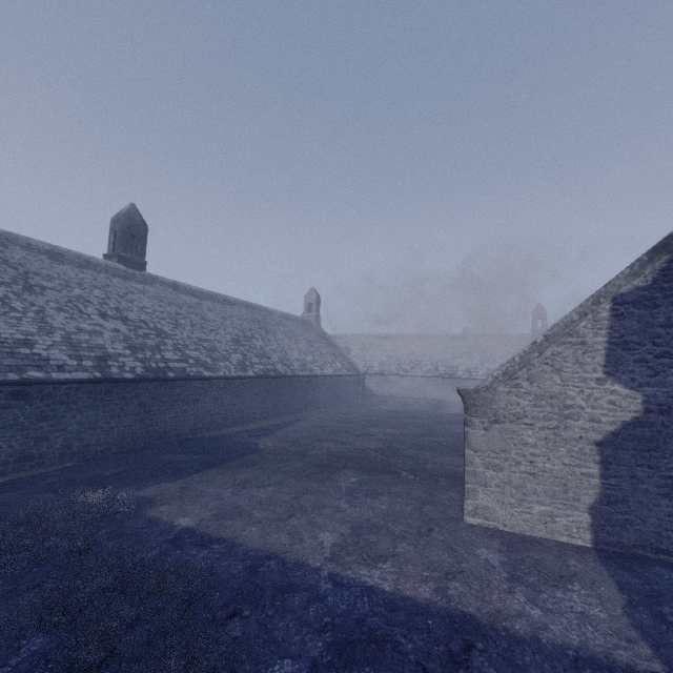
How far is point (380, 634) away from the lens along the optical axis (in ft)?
15.5

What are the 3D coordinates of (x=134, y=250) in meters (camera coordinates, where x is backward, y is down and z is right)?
(-21.00, -5.35, -12.63)

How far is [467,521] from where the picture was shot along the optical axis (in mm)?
8312

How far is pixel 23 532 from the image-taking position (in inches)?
246

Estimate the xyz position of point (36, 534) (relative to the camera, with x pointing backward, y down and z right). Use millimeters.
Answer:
(-6180, 3640, -5513)

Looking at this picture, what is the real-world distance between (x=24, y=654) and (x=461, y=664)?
5.47m

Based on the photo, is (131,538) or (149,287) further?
(149,287)

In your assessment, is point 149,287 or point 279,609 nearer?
point 279,609

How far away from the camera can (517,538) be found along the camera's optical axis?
7.62 m

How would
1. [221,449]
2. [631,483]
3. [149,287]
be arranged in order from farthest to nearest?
[149,287], [221,449], [631,483]

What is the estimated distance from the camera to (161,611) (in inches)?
181

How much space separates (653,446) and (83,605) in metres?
10.7

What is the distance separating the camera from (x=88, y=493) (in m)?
8.37

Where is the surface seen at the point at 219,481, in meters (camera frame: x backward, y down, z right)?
(-10.48, 4.51, -3.65)

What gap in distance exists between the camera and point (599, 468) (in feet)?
24.5

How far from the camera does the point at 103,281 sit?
57.9 feet

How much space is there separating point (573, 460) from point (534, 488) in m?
1.08

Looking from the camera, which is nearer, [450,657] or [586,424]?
[450,657]

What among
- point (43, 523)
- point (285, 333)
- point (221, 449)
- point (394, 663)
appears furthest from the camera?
point (285, 333)

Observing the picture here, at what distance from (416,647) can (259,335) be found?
23.1 m

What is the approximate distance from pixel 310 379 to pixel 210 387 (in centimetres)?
1091

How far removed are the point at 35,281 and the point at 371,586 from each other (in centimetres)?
1690

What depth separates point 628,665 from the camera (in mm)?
4395
